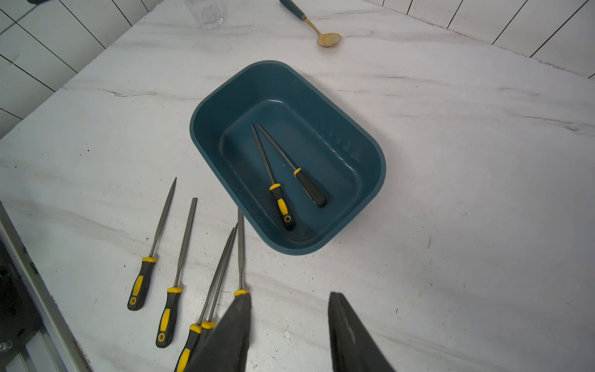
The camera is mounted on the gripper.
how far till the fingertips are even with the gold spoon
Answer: 40.2cm
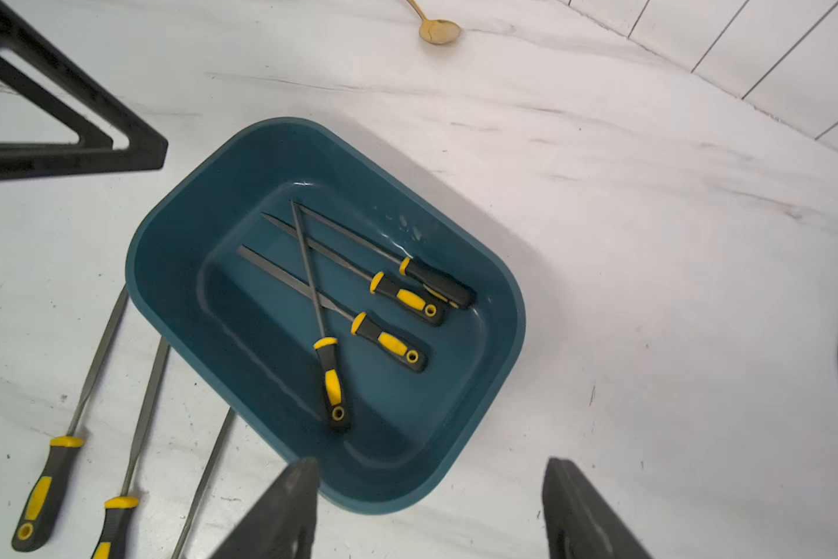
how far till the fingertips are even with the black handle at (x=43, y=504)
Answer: 9.1cm
